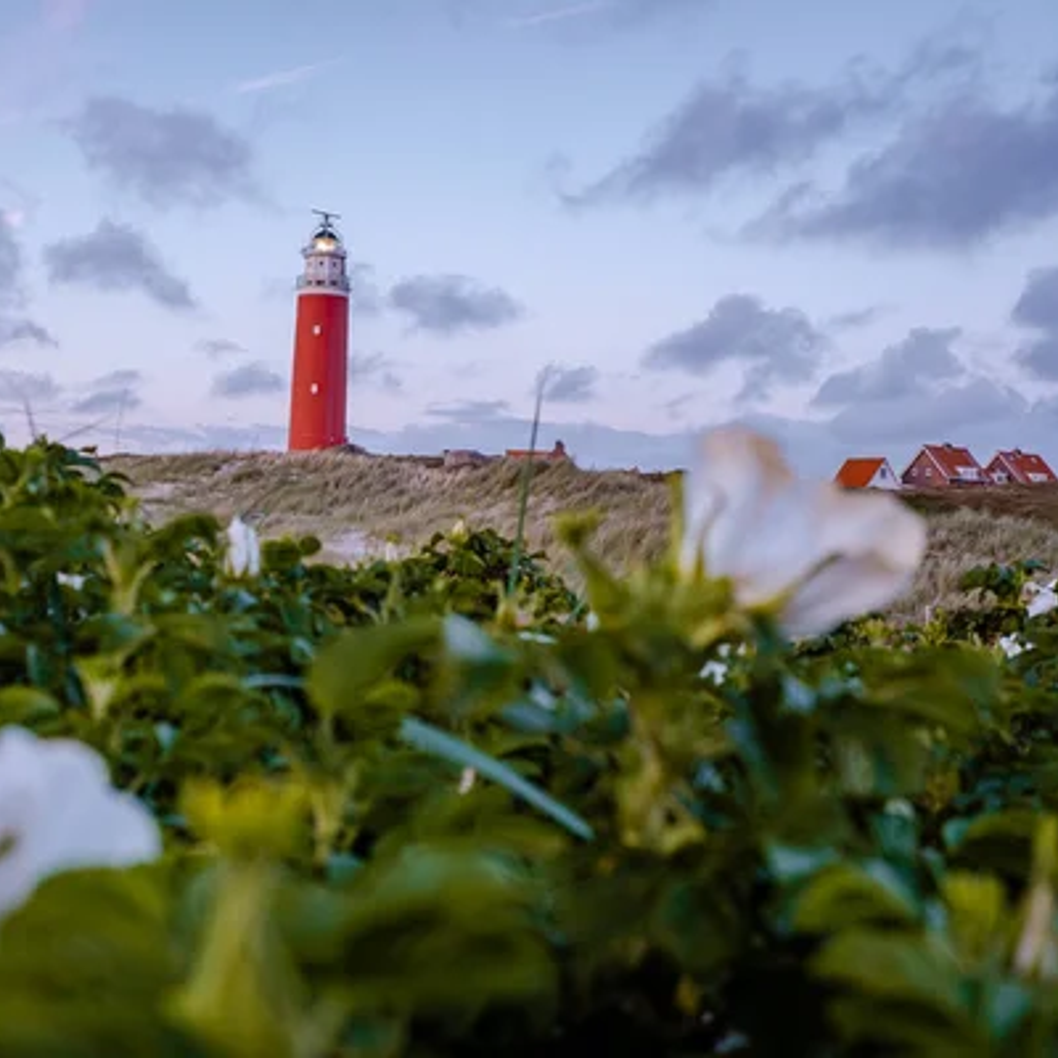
the grass blade at 490,773 aperture needed: 6 mm
d(the grass blade at 490,773, the green leaf at 366,662): 62 mm
